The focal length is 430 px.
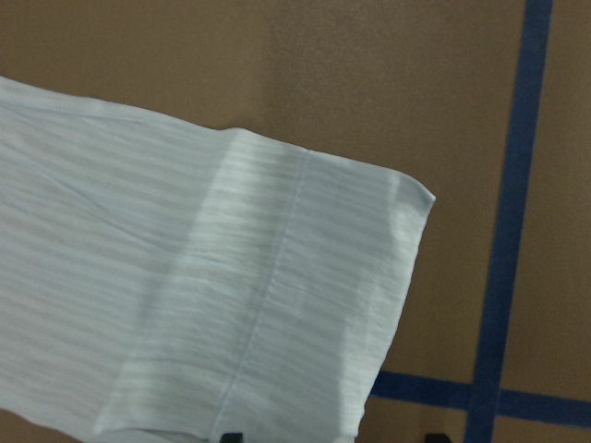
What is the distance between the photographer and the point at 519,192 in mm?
157

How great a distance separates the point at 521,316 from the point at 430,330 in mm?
33

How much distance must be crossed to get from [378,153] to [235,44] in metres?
0.068

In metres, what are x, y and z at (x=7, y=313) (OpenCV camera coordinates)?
(-0.108, 0.035, 0.159)

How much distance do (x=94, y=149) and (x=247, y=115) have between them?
0.059 meters

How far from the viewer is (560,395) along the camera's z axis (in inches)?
6.08

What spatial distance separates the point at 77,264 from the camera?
0.160 metres

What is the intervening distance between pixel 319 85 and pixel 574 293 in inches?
4.79

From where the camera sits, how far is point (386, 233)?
0.158 metres

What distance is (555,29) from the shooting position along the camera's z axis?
159mm

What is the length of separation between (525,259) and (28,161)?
0.622 ft

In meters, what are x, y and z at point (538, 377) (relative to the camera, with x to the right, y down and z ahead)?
(0.088, 0.057, 0.155)

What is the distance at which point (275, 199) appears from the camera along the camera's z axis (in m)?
0.159

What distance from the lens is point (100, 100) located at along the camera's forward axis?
6.38 inches

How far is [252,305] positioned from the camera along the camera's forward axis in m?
0.158

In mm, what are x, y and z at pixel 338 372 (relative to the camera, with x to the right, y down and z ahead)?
(15, 54, 152)

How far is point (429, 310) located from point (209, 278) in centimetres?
8.2

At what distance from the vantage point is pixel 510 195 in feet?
0.516
